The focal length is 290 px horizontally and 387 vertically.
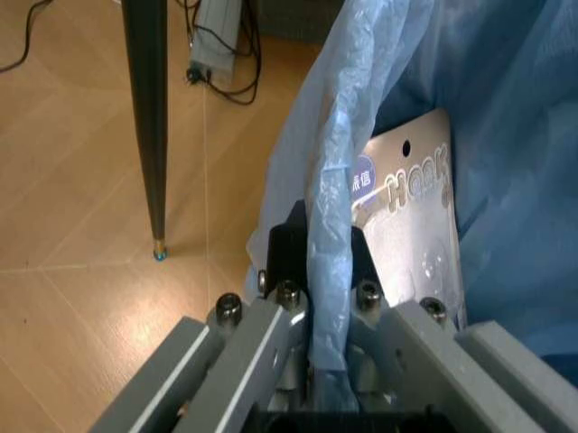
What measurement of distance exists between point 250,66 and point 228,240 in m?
0.476

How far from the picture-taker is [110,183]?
787 millimetres

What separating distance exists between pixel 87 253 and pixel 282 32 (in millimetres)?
818

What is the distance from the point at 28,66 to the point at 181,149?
1.493 ft

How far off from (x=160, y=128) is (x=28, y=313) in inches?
21.33

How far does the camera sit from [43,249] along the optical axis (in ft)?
2.324

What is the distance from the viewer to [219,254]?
813 mm

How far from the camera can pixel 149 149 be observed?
17.95 inches

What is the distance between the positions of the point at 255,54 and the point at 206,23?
6.88 inches

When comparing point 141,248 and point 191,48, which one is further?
point 191,48

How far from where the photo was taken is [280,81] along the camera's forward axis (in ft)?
3.335

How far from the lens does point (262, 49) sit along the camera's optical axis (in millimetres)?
1035

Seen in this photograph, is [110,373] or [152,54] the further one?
[110,373]

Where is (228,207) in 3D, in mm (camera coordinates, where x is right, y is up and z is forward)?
(-172, 26, 855)

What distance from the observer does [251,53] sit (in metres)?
1.018

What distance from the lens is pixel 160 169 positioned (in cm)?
49.9

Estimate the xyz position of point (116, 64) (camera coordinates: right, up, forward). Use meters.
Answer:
(-0.523, 0.355, 0.883)

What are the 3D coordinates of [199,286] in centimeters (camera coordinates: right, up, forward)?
(-23.6, -13.5, 77.6)

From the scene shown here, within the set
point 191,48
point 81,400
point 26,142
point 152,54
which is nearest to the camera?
point 152,54

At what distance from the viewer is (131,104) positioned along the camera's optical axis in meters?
0.858

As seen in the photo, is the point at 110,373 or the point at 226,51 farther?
the point at 226,51

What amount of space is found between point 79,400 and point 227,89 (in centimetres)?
74.7

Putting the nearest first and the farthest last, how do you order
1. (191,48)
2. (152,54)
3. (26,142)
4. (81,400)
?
(152,54) < (81,400) < (26,142) < (191,48)
